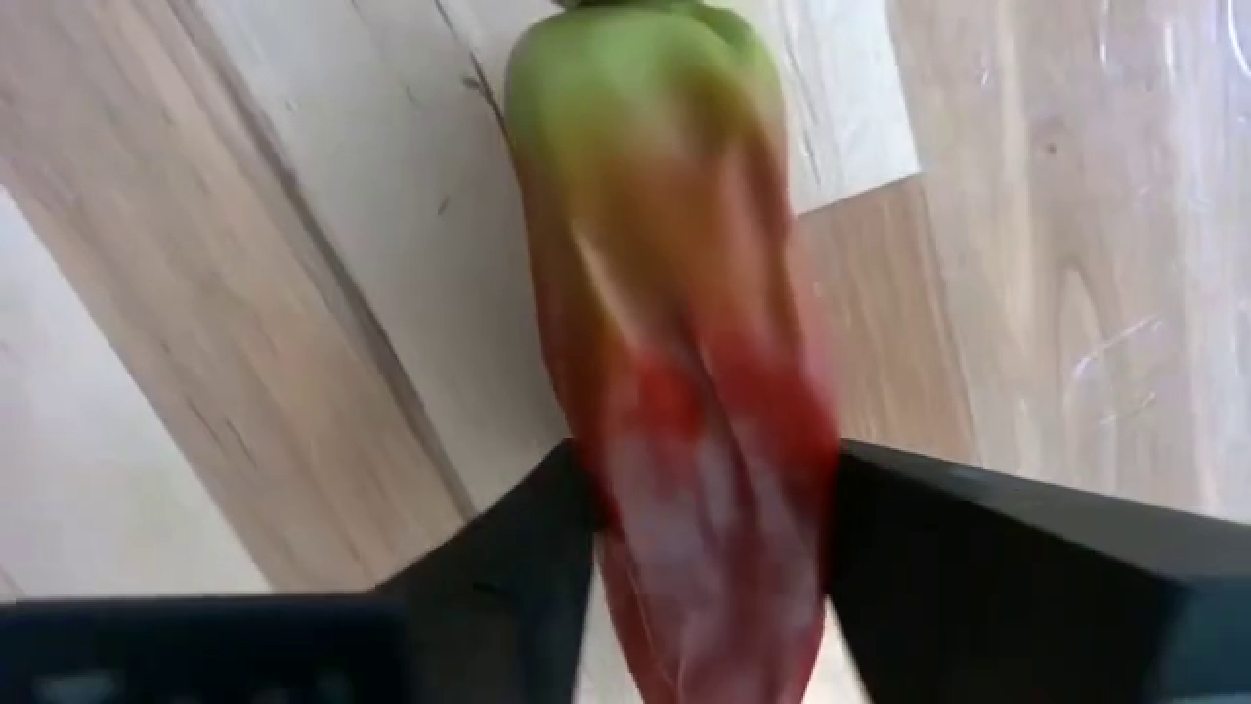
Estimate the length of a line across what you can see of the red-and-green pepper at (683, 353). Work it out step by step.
Physical size ≈ 3.4 cm
Edges: (551, 375), (802, 334)
Size in the image = √((802 - 551)² + (375 - 334)²) = 254 px
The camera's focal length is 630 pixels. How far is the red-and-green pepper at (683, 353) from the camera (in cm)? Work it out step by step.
Distance = focal length · physical size / size in the image = 630 · 3.4 / 254 = 8.4 cm
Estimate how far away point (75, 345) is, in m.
0.10
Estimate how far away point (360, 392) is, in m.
0.11
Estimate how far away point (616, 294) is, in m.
0.08
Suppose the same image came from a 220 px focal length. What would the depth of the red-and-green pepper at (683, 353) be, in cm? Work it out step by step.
Distance = focal length · physical size / size in the image = 220 · 3.4 / 254 = 2.9 cm
